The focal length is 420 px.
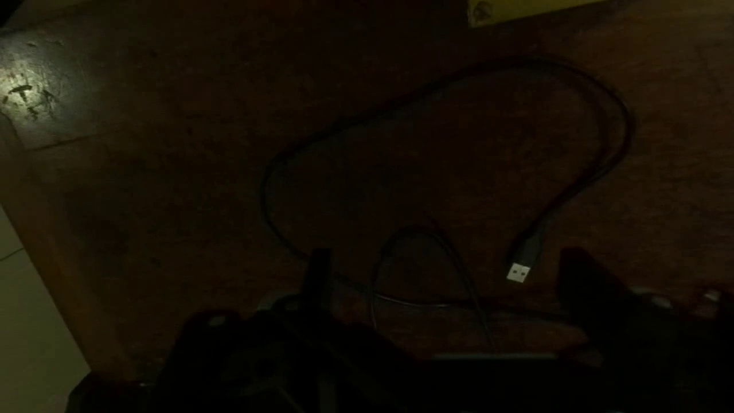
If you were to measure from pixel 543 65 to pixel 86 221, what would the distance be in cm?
37.3

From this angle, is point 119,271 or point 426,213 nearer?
point 426,213

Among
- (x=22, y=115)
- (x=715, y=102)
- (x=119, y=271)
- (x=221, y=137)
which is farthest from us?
(x=119, y=271)

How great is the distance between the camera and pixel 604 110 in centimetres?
23.7

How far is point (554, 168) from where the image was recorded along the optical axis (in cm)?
25.5

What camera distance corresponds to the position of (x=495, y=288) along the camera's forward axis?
0.978 feet

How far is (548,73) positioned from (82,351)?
0.51 metres

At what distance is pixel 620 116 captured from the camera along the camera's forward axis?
0.774 ft

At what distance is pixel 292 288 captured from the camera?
0.34 m

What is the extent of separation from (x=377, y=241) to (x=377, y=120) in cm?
8.7

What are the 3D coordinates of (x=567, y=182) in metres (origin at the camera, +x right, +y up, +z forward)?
(0.121, 0.016, 0.257)

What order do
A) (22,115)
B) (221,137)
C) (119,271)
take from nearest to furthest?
(221,137), (22,115), (119,271)

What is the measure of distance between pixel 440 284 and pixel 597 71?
0.17 meters

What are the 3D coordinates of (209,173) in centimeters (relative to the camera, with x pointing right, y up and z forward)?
(-11.9, 2.6, 31.3)

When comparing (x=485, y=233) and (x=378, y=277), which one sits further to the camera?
(x=378, y=277)

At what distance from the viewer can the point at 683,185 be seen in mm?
243

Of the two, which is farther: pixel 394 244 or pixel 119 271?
pixel 119 271

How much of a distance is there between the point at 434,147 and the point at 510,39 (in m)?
0.07

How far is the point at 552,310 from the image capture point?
29.5cm

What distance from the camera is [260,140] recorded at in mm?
295

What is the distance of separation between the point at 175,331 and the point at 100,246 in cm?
10.1

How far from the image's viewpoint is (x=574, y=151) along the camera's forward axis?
24.9cm

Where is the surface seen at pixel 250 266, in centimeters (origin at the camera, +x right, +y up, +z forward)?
(-9.5, -4.7, 33.9)
